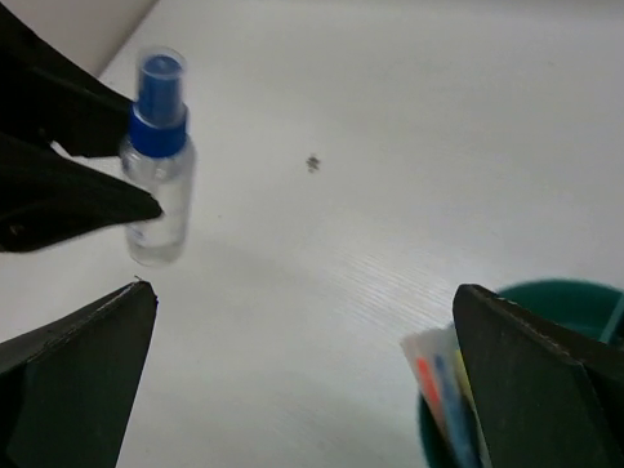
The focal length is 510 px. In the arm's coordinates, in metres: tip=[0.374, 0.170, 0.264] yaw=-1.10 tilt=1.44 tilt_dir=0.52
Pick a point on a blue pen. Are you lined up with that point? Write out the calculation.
Blue pen: pixel (467, 460)
Where the gripper would land, going straight down: (432, 414)
Gap right in the image ≈ 0.012 m
Gap up in the image ≈ -0.022 m
Image right, in the arm's axes = (cos(yaw), sin(yaw)) = (cos(-1.10), sin(-1.10)) = (0.454, -0.891)
Image up, in the arm's axes = (-sin(yaw), cos(yaw)) = (0.891, 0.454)
Move = gap right · image right + gap up · image up = 0.012 · (0.454, -0.891) + (-0.022) · (0.891, 0.454) = (-0.014, -0.021) m
New position = tip + move = (0.374, 0.170) + (-0.014, -0.021) = (0.360, 0.149) m
Distance to move = √((-0.014)² + (-0.021)²) = 0.025 m
Lined up (within 0.02 m)? 0.025 ≥ 0.02, so no
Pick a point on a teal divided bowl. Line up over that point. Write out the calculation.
Teal divided bowl: pixel (613, 316)
Where the gripper would land, going straight down: (432, 414)
Gap right in the image ≈ 0.100 m
Gap up in the image ≈ 0.039 m
Image right, in the arm's axes = (cos(yaw), sin(yaw)) = (cos(-1.10), sin(-1.10)) = (0.454, -0.891)
Image up, in the arm's axes = (-sin(yaw), cos(yaw)) = (0.891, 0.454)
Move = gap right · image right + gap up · image up = 0.100 · (0.454, -0.891) + 0.039 · (0.891, 0.454) = (0.080, -0.071) m
New position = tip + move = (0.374, 0.170) + (0.080, -0.071) = (0.454, 0.099) m
Distance to move = √(0.080² + (-0.071)²) = 0.107 m
Lined up before the move (within 0.02 m)? 0.107 ≥ 0.02, so no
